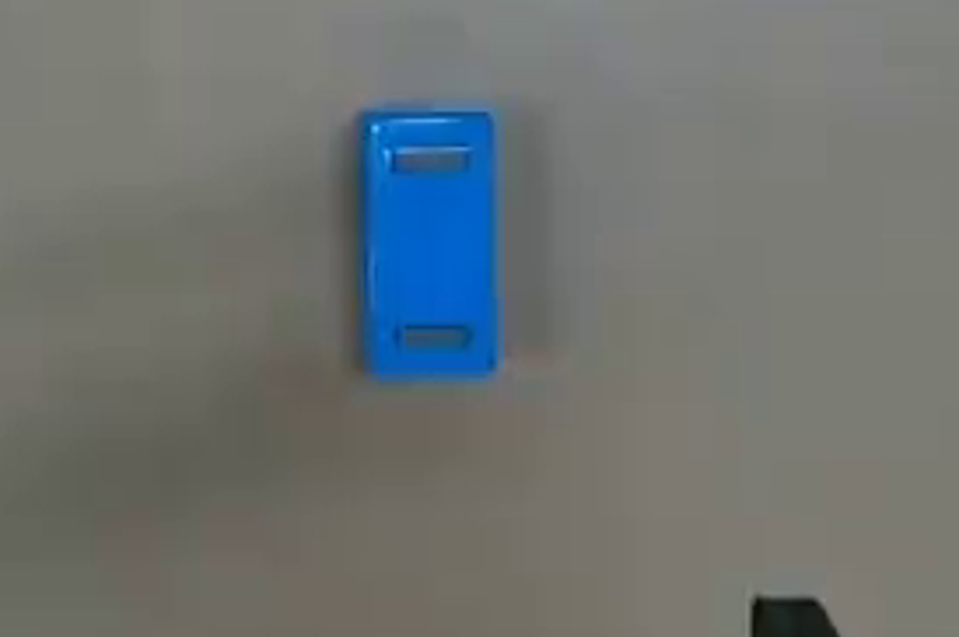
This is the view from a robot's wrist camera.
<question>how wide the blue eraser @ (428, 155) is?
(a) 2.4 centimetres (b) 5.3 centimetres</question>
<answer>(b)</answer>
